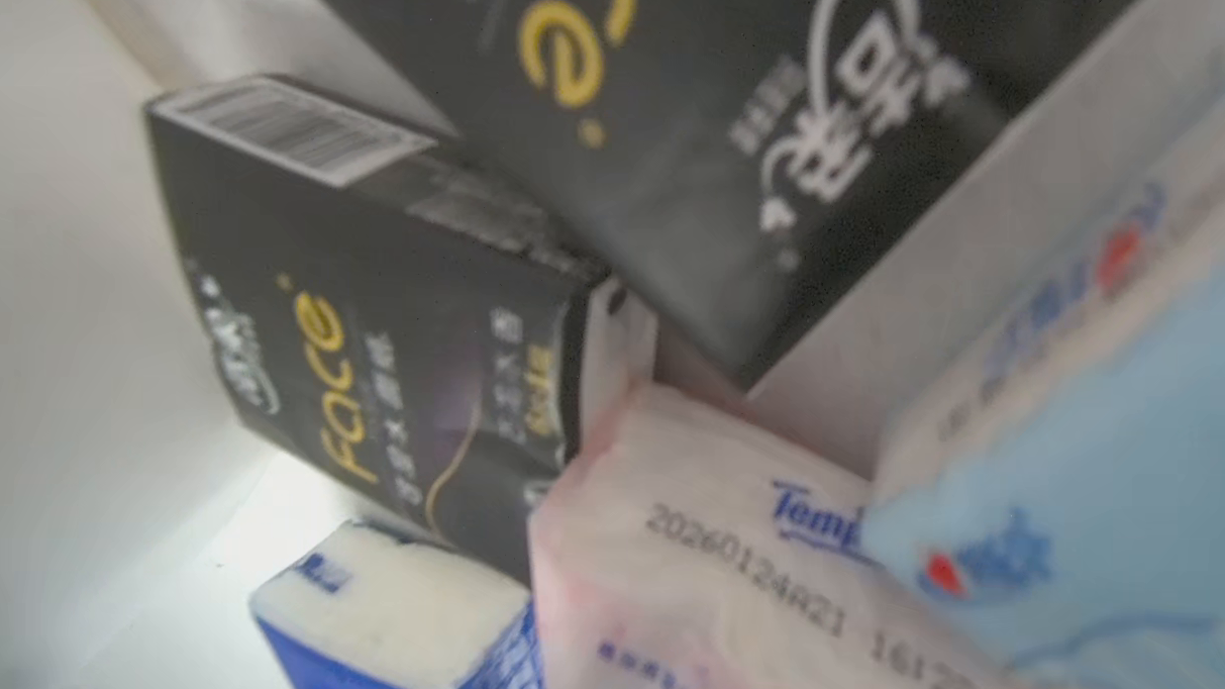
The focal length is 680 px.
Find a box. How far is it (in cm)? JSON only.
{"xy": [421, 335], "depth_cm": 7.1}
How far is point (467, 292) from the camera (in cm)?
6.6
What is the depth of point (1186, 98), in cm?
5.4
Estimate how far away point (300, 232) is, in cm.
7.1
